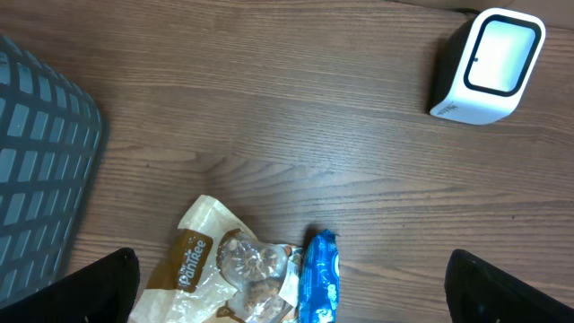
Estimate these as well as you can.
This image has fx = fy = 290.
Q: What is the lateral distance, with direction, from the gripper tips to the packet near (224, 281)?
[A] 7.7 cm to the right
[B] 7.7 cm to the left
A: B
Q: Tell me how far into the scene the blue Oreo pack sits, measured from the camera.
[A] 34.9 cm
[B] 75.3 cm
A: A
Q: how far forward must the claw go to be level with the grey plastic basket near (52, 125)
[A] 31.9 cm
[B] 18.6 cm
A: B
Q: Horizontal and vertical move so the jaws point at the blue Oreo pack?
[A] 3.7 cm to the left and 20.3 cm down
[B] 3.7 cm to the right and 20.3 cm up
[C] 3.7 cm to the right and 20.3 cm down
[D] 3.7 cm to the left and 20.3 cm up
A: C
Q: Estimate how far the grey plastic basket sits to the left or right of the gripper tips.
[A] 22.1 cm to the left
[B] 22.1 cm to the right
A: A
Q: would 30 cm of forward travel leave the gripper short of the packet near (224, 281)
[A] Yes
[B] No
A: B
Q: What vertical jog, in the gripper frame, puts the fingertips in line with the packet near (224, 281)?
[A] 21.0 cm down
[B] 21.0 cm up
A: A
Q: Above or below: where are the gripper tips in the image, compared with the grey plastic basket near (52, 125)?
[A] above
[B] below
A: B
